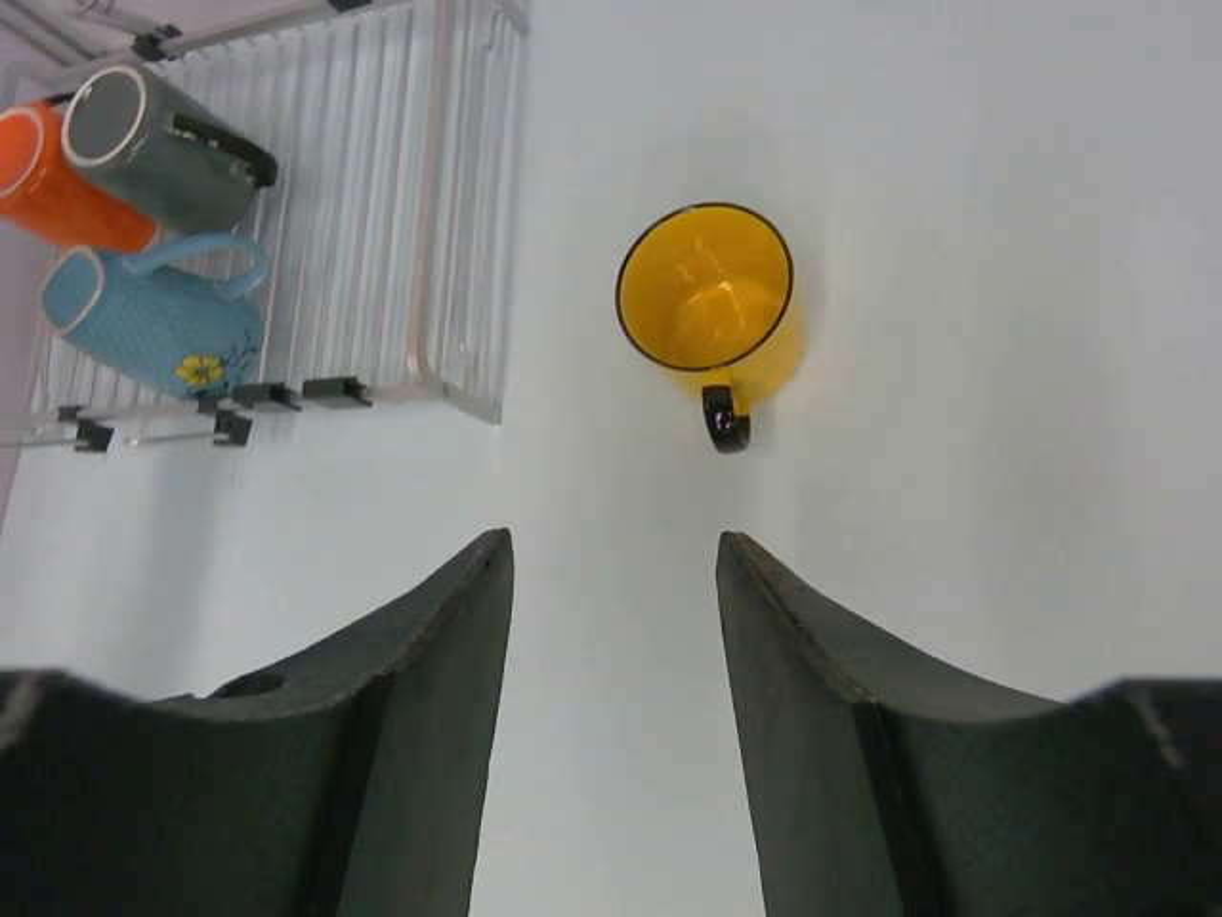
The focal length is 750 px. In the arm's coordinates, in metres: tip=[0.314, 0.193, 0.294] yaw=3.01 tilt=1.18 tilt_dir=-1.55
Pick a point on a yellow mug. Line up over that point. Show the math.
Yellow mug: at (707, 306)
Going straight down, the gripper lands at: (801, 620)
Offset right in the image ≈ -0.038 m
Offset up in the image ≈ 0.180 m
Image right, in the arm's axes = (cos(yaw), sin(yaw)) = (cos(3.01), sin(3.01)) = (-0.991, 0.131)
Image up, in the arm's axes = (-sin(yaw), cos(yaw)) = (-0.131, -0.991)
Move = offset right × image right + offset up × image up = -0.038 × (-0.991, 0.131) + 0.180 × (-0.131, -0.991) = (0.014, -0.183) m
Target = tip + move = (0.314, 0.193) + (0.014, -0.183) = (0.328, 0.010) m
Distance to move = √(0.014² + (-0.183)²) = 0.184 m
Lined up before the move (within 0.02 m)? 0.184 ≥ 0.02, so no
